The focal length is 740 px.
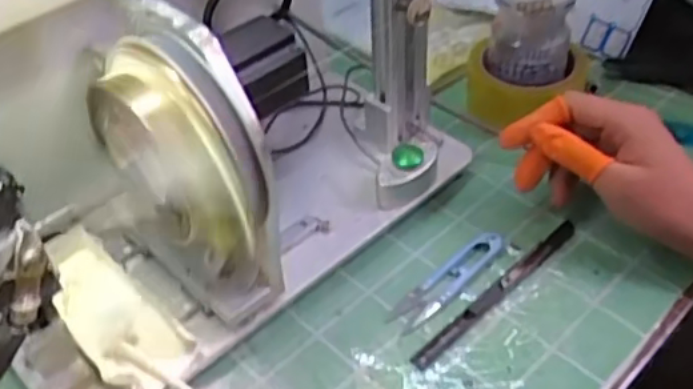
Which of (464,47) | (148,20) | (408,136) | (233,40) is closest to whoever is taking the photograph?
(148,20)

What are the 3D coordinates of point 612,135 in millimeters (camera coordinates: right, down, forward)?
(178, -40, 495)

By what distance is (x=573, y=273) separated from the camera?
50.9 cm

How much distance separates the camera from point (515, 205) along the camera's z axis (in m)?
0.559

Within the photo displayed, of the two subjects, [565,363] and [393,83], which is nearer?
[565,363]

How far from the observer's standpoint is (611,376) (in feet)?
1.476

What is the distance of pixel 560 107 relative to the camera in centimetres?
50.7

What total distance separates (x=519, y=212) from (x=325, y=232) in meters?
0.148

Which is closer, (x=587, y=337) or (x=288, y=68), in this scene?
(x=587, y=337)

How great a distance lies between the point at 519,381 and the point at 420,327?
71 millimetres

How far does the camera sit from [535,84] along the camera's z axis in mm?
597

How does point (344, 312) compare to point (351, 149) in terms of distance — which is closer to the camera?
point (344, 312)

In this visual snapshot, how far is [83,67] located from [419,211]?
25.7 cm

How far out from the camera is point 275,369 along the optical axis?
467mm

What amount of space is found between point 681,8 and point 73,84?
0.546 metres

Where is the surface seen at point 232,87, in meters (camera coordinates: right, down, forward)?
(-0.057, -0.053, 0.367)

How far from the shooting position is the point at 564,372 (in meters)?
0.457

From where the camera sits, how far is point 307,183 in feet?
1.843

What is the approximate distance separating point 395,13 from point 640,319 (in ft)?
0.848

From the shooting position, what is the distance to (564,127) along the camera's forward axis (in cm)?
50.8

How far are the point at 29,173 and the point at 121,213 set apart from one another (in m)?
0.067

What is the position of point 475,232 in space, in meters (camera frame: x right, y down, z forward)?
(0.094, 0.028, 0.542)

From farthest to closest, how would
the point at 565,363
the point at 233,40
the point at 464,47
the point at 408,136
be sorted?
the point at 464,47 → the point at 408,136 → the point at 233,40 → the point at 565,363
